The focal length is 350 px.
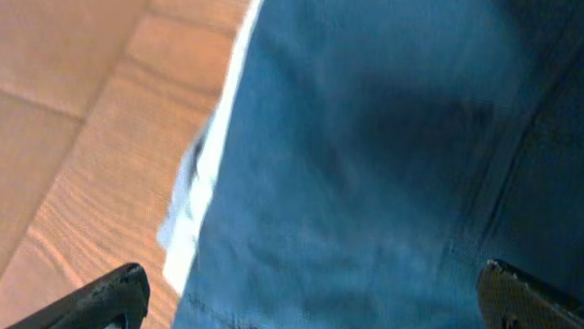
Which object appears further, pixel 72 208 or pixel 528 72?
pixel 72 208

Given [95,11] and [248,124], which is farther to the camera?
[95,11]

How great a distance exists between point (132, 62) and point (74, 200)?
0.15 m

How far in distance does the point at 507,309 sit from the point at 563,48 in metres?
0.15

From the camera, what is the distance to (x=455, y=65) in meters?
0.18

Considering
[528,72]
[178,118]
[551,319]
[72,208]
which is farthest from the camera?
[72,208]

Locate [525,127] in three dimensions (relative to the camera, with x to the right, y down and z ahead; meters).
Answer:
(0.118, -0.019, 0.167)

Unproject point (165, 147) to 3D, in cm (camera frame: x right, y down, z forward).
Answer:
(-11.8, -1.6, 33.6)

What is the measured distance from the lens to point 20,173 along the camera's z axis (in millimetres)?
360

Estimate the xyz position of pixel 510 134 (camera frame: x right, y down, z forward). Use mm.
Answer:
(112, -15, 170)

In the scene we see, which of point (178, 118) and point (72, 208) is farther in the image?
point (72, 208)

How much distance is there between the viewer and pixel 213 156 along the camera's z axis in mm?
225

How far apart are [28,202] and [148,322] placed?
7.67 inches

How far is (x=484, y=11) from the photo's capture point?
0.560ft

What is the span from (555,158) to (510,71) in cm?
4.9

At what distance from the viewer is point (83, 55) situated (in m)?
0.36

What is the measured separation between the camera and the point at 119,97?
37.8 centimetres

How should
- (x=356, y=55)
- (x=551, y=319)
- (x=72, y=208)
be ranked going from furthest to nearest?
(x=72, y=208), (x=356, y=55), (x=551, y=319)

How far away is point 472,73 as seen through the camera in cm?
17.5

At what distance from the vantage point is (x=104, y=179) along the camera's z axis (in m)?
0.36

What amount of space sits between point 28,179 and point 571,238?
452mm

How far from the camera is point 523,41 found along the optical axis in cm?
16.6

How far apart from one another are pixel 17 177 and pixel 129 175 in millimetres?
115
